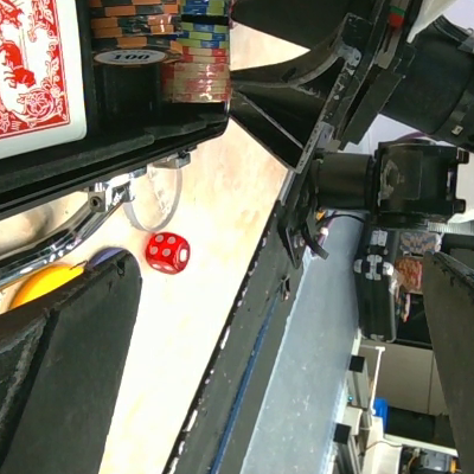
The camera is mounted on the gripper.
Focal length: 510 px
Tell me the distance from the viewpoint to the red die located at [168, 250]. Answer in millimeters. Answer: The red die located at [168, 250] sits 273 mm from the camera.
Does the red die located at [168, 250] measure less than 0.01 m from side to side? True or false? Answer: False
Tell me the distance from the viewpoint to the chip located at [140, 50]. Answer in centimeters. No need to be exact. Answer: In camera coordinates, the chip located at [140, 50] has a depth of 19 cm.
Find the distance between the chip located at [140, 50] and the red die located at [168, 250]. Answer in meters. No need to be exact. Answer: Straight-line distance, the chip located at [140, 50] to the red die located at [168, 250]: 0.12 m.
